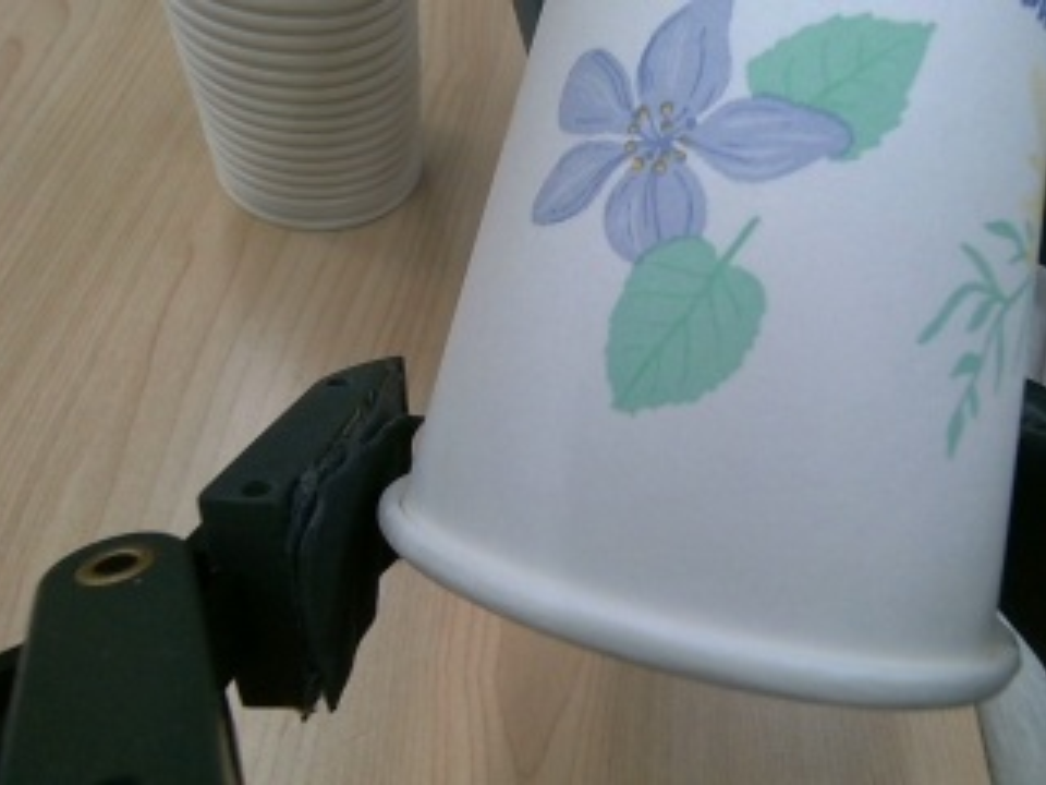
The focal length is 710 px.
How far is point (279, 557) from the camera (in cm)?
6.6
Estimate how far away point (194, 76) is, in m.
0.211
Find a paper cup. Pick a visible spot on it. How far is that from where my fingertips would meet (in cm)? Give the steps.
Where the fingertips would meet: at (658, 405), depth ~ 11.2 cm
Paper cup: at (704, 488), depth ~ 5.2 cm
Forward = object depth - fingertip depth = 5.2 - 11.2 = -6.0 cm
Right of the fingertips ~ -0.2 cm
Down from the fingertips ~ 0.5 cm
Straight-line distance = sqrt(forward**2 + right**2 + down**2) = sqrt((-6.0)**2 + (-0.2)**2 + 0.5**2) = 6.0 cm
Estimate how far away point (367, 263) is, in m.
0.245
